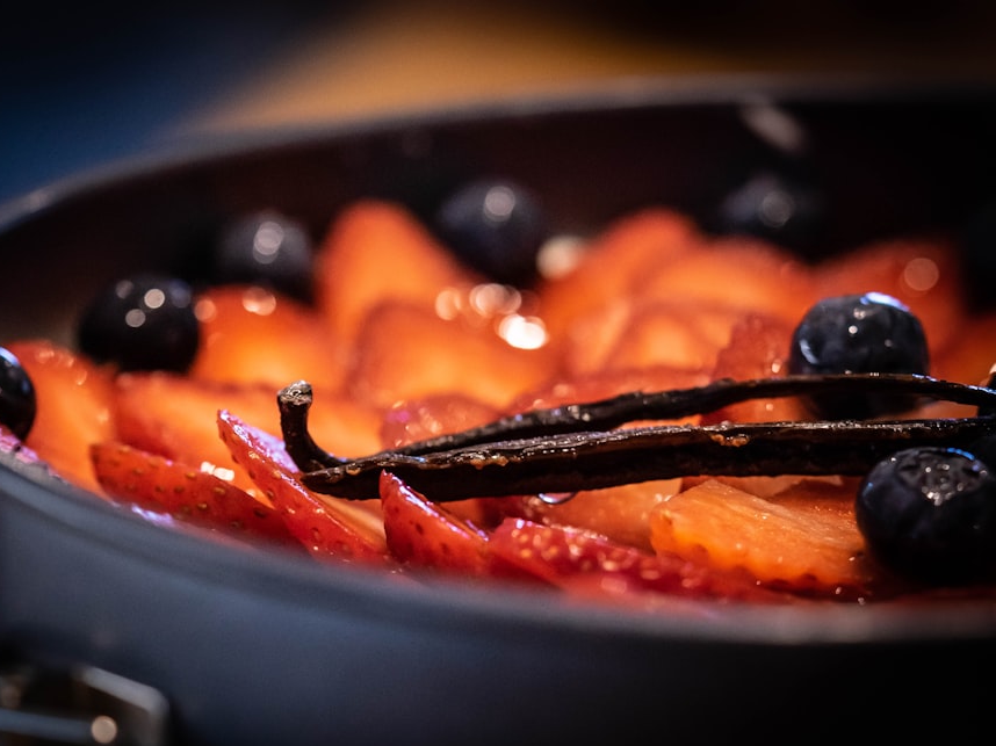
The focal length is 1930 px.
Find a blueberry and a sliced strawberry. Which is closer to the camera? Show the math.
Blueberry: pixel (859, 349), depth ≈ 23.3 cm
Sliced strawberry: pixel (607, 565), depth ≈ 18.7 cm
Comparison: 18.7 < 23.3
Answer: sliced strawberry
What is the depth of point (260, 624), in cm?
17.1
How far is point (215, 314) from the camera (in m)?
0.285
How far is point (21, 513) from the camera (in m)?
0.183
